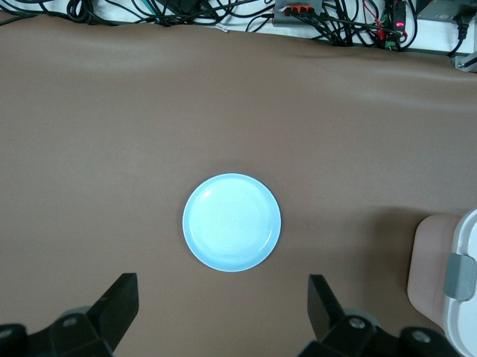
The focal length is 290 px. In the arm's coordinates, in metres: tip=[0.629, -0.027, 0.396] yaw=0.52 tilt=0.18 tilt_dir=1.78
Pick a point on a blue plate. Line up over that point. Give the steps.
Blue plate: at (231, 222)
Spot straight below the gripper: (224, 231)
Gap right in the image ≈ 0.013 m
Gap up in the image ≈ 0.019 m
Image right, in the arm's axes = (cos(yaw), sin(yaw)) = (cos(0.52), sin(0.52)) = (0.868, 0.497)
Image up, in the arm's axes = (-sin(yaw), cos(yaw)) = (-0.497, 0.868)
Move = gap right × image right + gap up × image up = 0.013 × (0.868, 0.497) + 0.019 × (-0.497, 0.868) = (0.002, 0.023) m
Target = tip + move = (0.629, -0.027) + (0.002, 0.023) = (0.631, -0.004) m
Length of the move = √(0.002² + 0.023²) = 0.023 m
Lined up before the move (within 0.02 m)? 0.023 ≥ 0.02, so no
